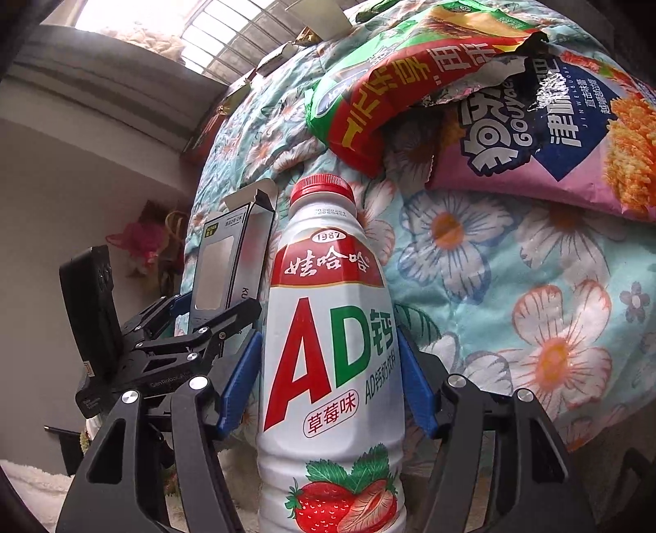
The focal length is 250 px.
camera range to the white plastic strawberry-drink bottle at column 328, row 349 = 3.3in
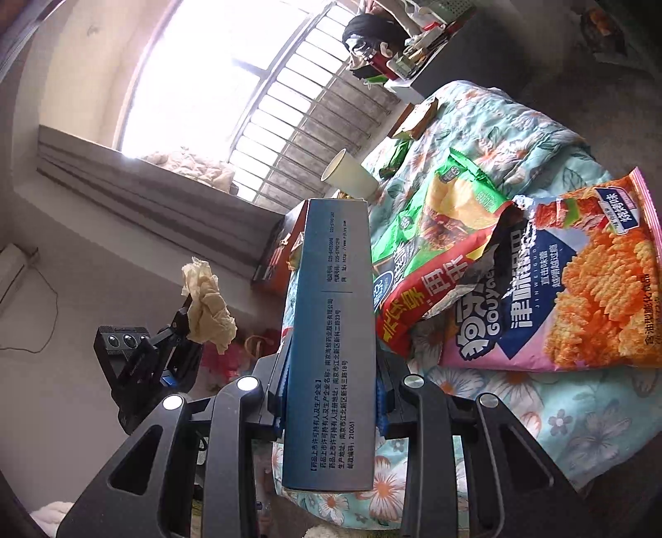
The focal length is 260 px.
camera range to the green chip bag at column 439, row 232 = 8.6in
